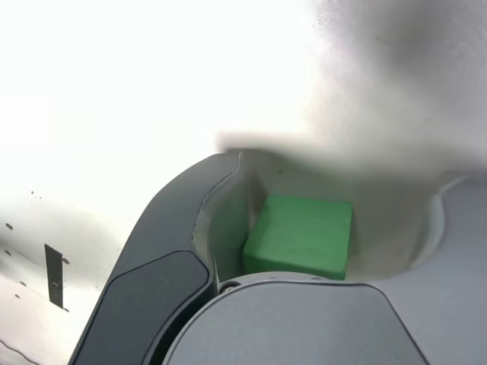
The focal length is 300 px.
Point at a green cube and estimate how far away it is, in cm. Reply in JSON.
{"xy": [300, 235], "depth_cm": 12.4}
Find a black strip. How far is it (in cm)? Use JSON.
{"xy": [53, 256], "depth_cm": 29.2}
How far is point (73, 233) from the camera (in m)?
0.248
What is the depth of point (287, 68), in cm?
11.1
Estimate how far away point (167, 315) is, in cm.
6.2
